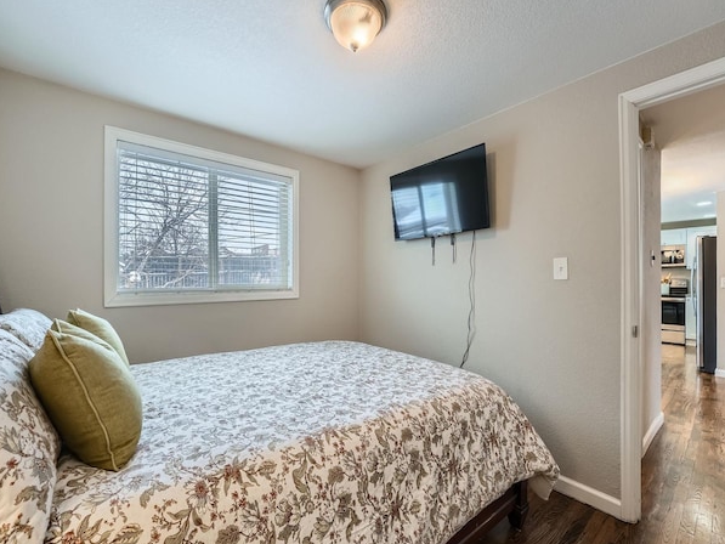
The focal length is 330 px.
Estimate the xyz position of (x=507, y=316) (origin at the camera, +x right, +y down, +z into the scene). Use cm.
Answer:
(98, 30, 224)

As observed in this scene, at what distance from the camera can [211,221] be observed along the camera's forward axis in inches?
103

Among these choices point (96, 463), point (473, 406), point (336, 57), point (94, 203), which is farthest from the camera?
point (94, 203)

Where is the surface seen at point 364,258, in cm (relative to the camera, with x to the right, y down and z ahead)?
(3, -14, 345)

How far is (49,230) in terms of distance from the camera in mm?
1989

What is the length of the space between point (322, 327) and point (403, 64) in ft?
7.44

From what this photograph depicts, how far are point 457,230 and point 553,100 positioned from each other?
967mm

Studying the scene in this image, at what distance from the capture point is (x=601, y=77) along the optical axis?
1843 mm

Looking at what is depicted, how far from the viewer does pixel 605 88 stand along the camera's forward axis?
1.83 m

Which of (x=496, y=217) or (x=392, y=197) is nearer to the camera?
(x=496, y=217)

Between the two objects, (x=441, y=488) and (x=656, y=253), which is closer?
(x=441, y=488)

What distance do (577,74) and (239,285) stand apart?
8.86 ft

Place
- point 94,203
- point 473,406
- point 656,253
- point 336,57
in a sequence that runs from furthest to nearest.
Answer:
point 656,253
point 94,203
point 336,57
point 473,406

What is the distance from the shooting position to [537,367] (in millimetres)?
2074

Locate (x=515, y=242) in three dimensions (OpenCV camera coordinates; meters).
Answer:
(1.02, -0.20, 2.21)

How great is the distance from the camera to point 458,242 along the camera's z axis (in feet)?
8.44

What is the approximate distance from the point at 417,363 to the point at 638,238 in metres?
1.38

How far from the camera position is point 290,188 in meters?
3.05

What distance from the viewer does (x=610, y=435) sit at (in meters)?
1.78

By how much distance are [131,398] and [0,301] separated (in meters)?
1.60

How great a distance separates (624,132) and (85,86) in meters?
3.10

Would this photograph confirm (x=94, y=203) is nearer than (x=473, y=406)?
No

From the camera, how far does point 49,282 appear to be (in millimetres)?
1981
